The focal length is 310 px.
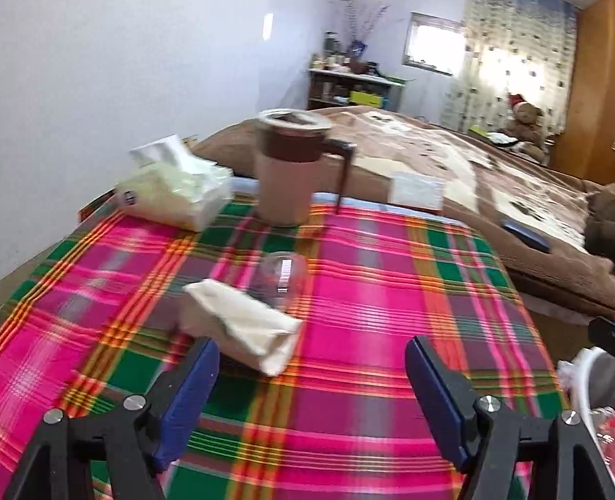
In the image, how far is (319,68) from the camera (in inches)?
87.61

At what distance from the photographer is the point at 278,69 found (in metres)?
1.877

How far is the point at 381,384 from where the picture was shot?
8.47 inches

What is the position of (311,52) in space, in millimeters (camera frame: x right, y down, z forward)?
(26, -1599, 2147)

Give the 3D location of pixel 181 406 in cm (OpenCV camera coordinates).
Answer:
(-3.5, 4.3, 7.3)

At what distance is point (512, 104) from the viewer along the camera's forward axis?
1.931m

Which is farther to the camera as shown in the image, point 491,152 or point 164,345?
point 491,152

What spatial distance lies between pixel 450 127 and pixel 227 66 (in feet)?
6.004

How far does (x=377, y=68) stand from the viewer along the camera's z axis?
233.2 cm

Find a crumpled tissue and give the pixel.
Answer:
(240,330)

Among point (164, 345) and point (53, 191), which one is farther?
point (53, 191)

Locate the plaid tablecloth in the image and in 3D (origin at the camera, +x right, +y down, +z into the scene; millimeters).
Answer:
[365, 295], at (58, 45, 299)

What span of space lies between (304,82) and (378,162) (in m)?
1.789

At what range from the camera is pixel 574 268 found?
19.54 inches

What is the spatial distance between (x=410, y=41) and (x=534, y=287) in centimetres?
253.0

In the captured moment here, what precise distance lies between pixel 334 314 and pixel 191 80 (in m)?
1.476

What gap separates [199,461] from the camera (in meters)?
0.150

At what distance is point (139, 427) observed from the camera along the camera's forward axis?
0.062m

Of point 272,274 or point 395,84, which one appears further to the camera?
point 395,84
